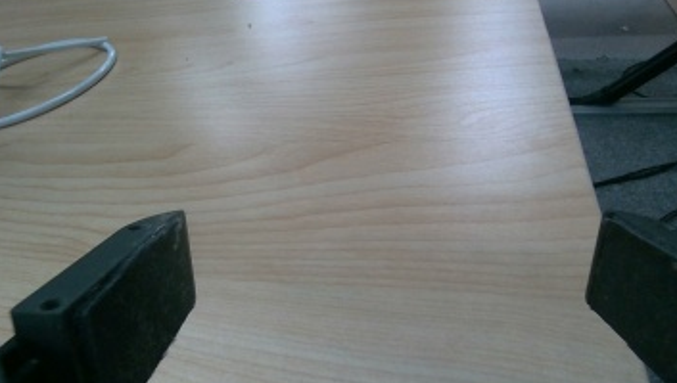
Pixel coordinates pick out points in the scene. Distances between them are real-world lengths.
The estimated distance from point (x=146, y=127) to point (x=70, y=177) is 2.0 in.
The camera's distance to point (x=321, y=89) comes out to 10.2 in.
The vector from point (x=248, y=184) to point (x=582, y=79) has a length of 58.0 in.
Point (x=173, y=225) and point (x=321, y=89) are 7.3 in apart.
